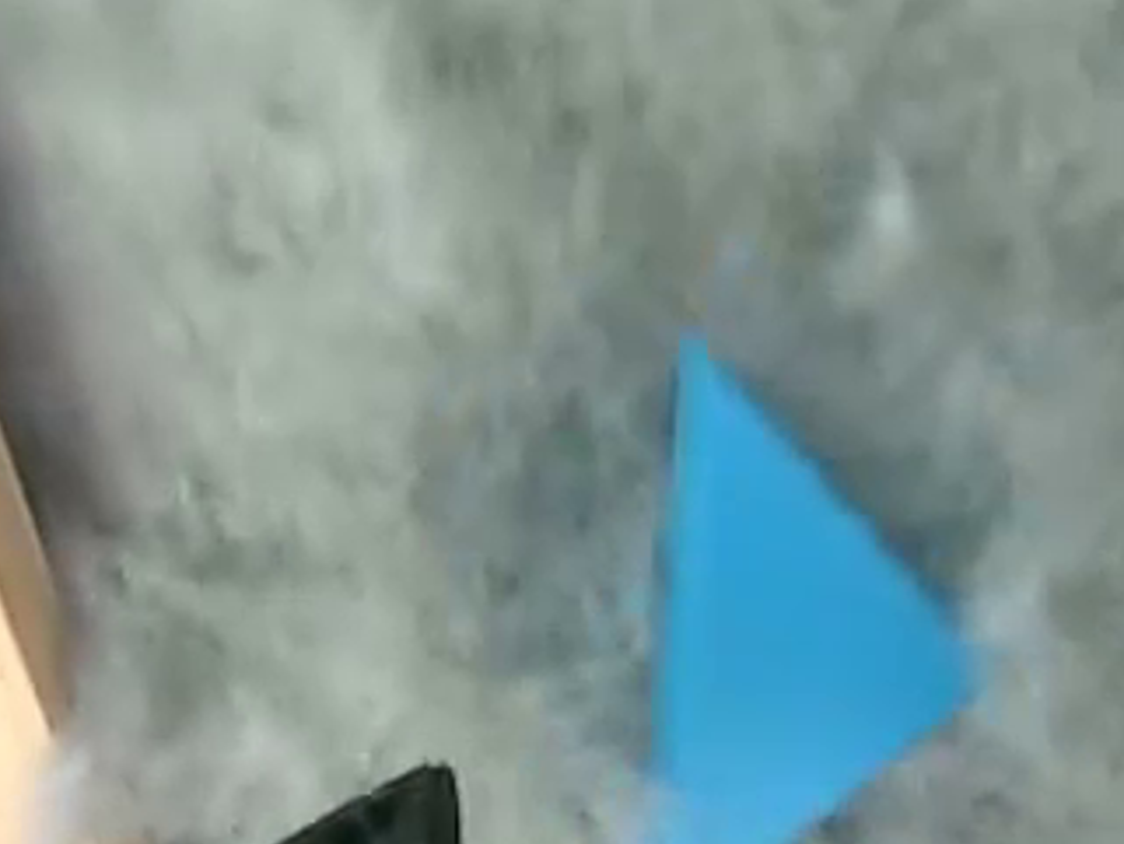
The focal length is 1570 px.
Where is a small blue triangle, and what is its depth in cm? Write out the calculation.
Location: (807, 660)
Edges: (662, 636), (972, 659)
Span in the image = sqrt((972 - 662)**2 + (659 - 636)**2) = 311 px
Physical span ~ 2.4 cm
Depth = focal length * physical span / span in the image = 1570 * 2.4 / 311 = 12.1 cm
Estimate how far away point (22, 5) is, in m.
0.10
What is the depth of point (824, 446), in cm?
11.4
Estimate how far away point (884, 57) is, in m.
0.10
